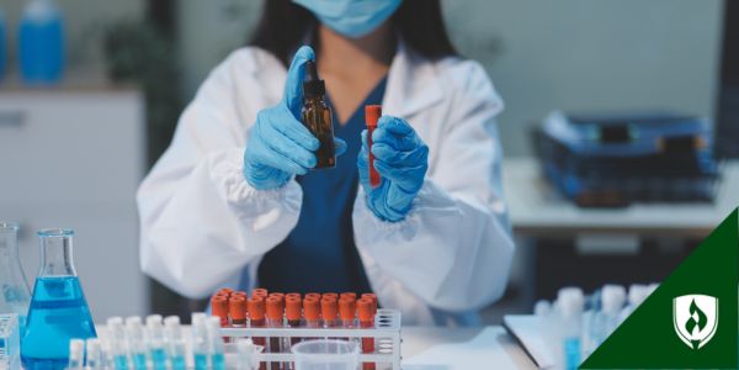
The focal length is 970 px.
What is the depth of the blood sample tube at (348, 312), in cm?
111.9
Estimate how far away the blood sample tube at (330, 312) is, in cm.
112.1
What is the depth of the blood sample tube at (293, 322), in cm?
112.4
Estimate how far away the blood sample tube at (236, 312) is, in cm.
111.8
